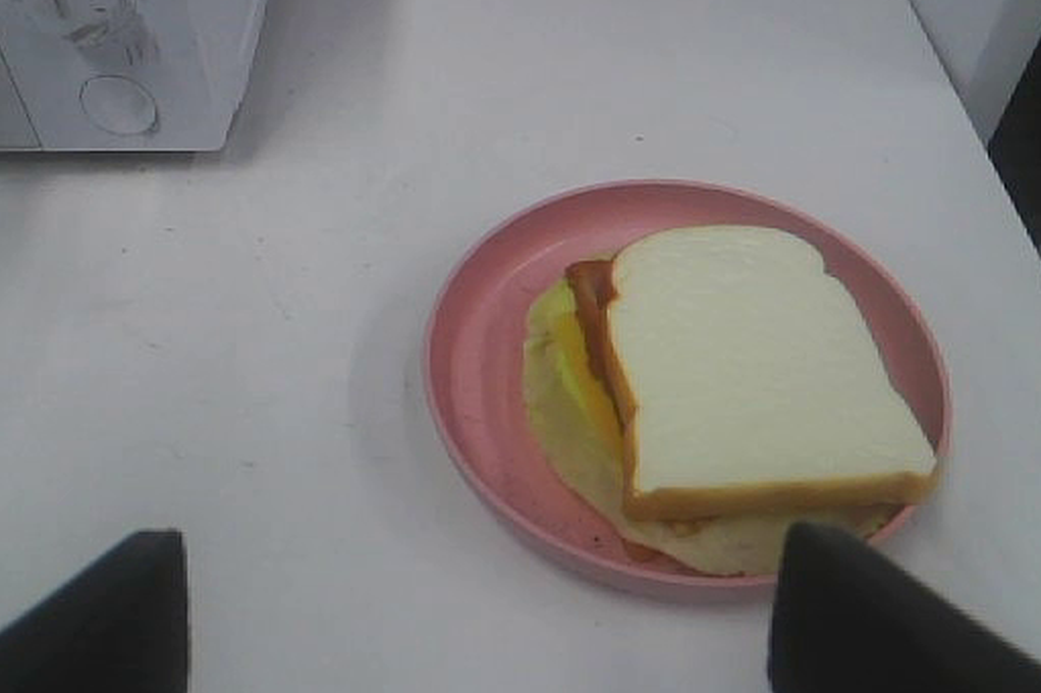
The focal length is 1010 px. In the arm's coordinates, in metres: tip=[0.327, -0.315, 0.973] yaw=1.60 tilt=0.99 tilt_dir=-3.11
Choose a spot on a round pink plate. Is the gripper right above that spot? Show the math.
Round pink plate: at (475, 353)
Spot straight below the gripper: below the picture
Gap right in the picture ≈ 0.005 m
Gap up in the picture ≈ 0.208 m
Picture right, in the arm's axes = (cos(yaw), sin(yaw)) = (cos(1.60), sin(1.60)) = (-0.029, 1.000)
Picture up, in the arm's axes = (-sin(yaw), cos(yaw)) = (-1.000, -0.029)
Move = gap right × picture right + gap up × picture up = 0.005 × (-0.029, 1.000) + 0.208 × (-1.000, -0.029) = (-0.208, -0.001) m
Goal = tip + move = (0.327, -0.315) + (-0.208, -0.001) = (0.119, -0.316) m
Length of the move = √((-0.208)² + (-0.001)²) = 0.208 m
Lined up (within 0.02 m)? 0.208 ≥ 0.02, so no
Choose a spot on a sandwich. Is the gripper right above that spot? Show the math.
Sandwich: at (746, 365)
Spot straight below the gripper: below the picture
Gap right in the picture ≈ 0.106 m
Gap up in the picture ≈ 0.169 m
Picture right, in the arm's axes = (cos(yaw), sin(yaw)) = (cos(1.60), sin(1.60)) = (-0.029, 1.000)
Picture up, in the arm's axes = (-sin(yaw), cos(yaw)) = (-1.000, -0.029)
Move = gap right × picture right + gap up × picture up = 0.106 × (-0.029, 1.000) + 0.169 × (-1.000, -0.029) = (-0.172, 0.101) m
Goal = tip + move = (0.327, -0.315) + (-0.172, 0.101) = (0.155, -0.214) m
Length of the move = √((-0.172)² + 0.101²) = 0.199 m
Lined up (within 0.02 m)? 0.199 ≥ 0.02, so no
